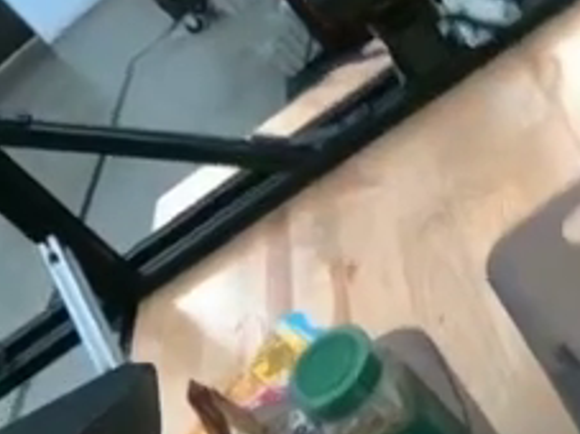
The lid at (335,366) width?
4.0 cm
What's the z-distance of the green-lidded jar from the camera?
35.8 cm
